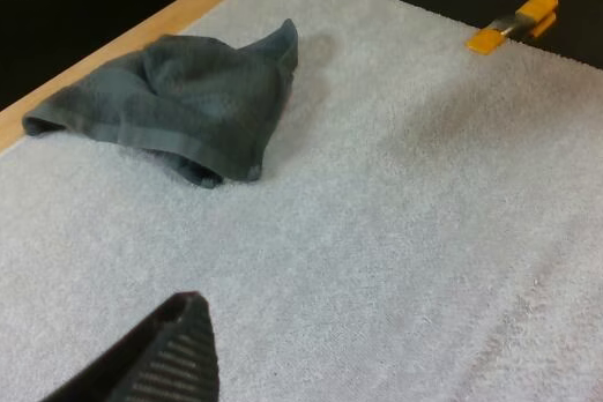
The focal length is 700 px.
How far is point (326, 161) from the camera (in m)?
0.555
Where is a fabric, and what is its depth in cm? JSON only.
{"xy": [440, 229], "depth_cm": 50.7}
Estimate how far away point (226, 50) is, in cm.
58.5
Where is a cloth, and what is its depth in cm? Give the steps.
Pixel: (196, 101)
Endpoints: (28, 132), (285, 98)
Apparent size = √((285 - 28)² + (132 - 98)²) = 259 px
True size ≈ 20.9 cm
Distance from the camera = focal length · true size / apparent size = 700 · 20.9 / 259 = 56.5 cm
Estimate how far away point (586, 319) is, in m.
0.455
